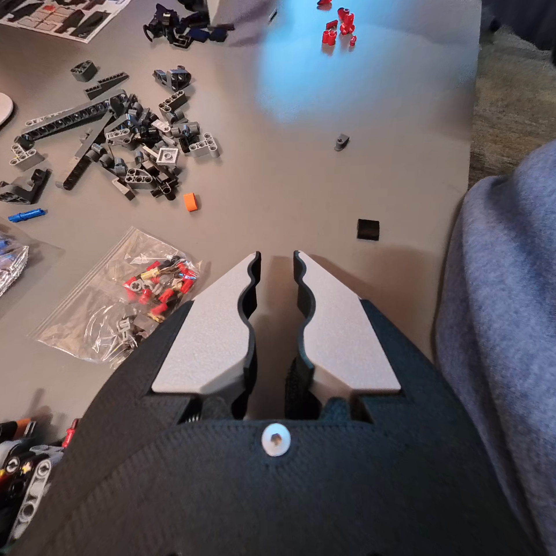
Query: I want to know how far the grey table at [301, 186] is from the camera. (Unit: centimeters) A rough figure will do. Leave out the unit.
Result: 20
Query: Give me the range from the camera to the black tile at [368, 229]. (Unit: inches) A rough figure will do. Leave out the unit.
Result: 7
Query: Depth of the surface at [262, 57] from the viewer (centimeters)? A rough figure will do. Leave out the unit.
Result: 26
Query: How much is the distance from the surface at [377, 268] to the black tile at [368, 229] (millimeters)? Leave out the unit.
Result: 32
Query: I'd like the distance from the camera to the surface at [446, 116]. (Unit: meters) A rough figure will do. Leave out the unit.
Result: 0.23
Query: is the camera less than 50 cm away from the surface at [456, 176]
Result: Yes.
